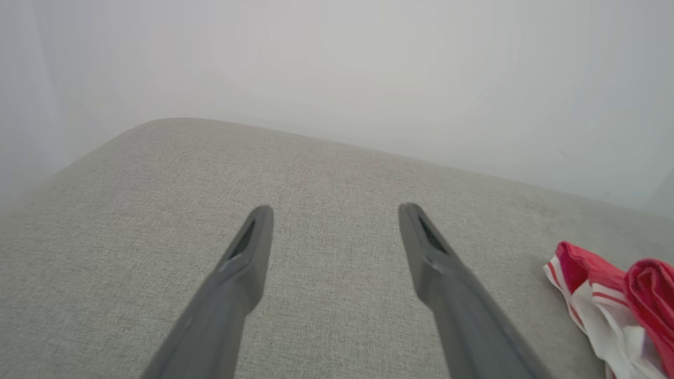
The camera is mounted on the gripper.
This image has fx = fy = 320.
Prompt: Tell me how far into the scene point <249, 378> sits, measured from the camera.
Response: Around 19.7 cm.

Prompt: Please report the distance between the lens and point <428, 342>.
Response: Around 22.3 cm.

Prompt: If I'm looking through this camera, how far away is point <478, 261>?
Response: Around 28.0 cm.

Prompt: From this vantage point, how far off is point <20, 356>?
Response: Around 18.0 cm.

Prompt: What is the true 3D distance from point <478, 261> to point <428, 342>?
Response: Around 9.3 cm.

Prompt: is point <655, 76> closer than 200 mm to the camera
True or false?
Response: False.

